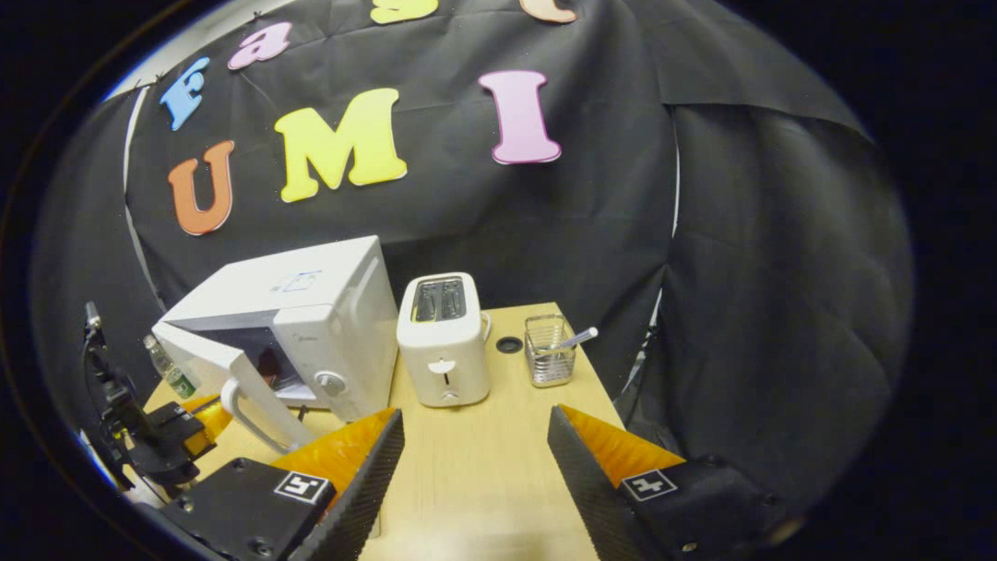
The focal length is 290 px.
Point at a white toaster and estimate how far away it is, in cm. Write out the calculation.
Pixel: (443, 342)
Opposite edges: (397, 340), (486, 340)
Span in pixels = 486 − 397 = 89 px
Real span ≈ 12.2 cm
Depth = focal length × real span ÷ span in pixels = 290 × 12.2 ÷ 89 = 39.8 cm
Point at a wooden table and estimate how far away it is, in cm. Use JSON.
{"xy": [480, 485], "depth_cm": 31.4}
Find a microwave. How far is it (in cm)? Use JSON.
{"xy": [304, 296], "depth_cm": 34.3}
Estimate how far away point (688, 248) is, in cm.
61.6
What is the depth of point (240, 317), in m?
0.326
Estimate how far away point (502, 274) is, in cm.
76.5
